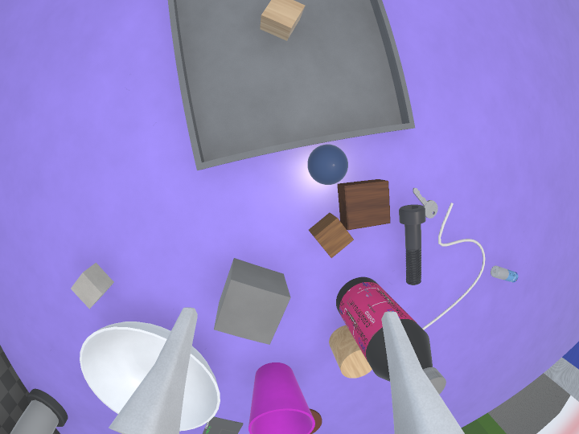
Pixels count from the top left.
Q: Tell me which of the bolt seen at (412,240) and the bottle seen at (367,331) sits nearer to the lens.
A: bottle
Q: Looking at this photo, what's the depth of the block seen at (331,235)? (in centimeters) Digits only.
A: 27.1
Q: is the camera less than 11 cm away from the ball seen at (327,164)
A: No
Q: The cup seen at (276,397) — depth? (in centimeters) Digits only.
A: 25.7
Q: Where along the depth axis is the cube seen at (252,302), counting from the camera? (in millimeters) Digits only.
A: 244
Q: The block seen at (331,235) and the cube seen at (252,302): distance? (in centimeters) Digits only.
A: 10.0
